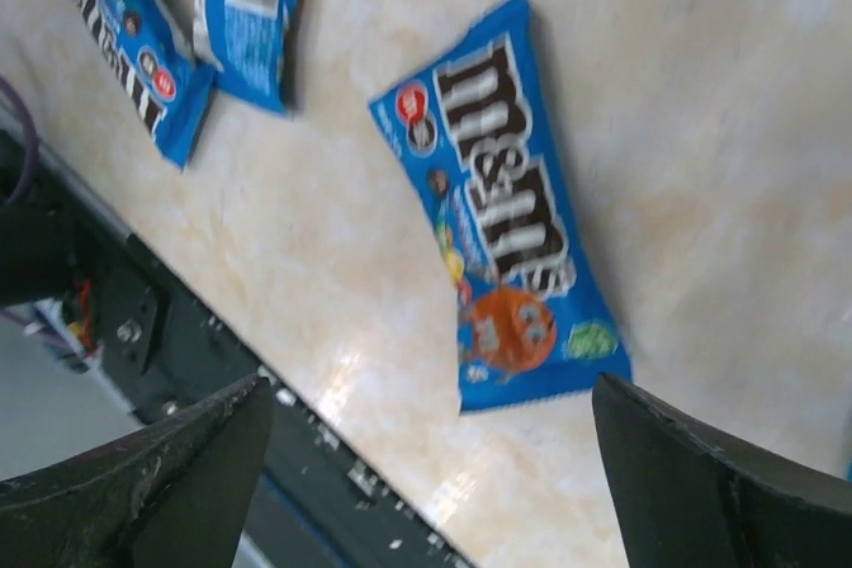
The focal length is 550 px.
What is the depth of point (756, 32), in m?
0.15
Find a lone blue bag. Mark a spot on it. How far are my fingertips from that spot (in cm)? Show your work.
Where the fingertips would meet: pixel (432, 383), depth ≈ 14.9 cm
Lone blue bag: pixel (505, 241), depth ≈ 18.0 cm
Ahead = object depth − fingertip depth = 18.0 − 14.9 = 3.1 cm
Right of the fingertips ≈ 2.3 cm
Down from the fingertips ≈ -4.2 cm
Straight-line distance = √(ahead² + right² + down²) = √(3.1² + 2.3² + (-4.2)²) = 5.7 cm
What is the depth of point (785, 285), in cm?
16.2
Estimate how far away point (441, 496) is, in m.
0.25
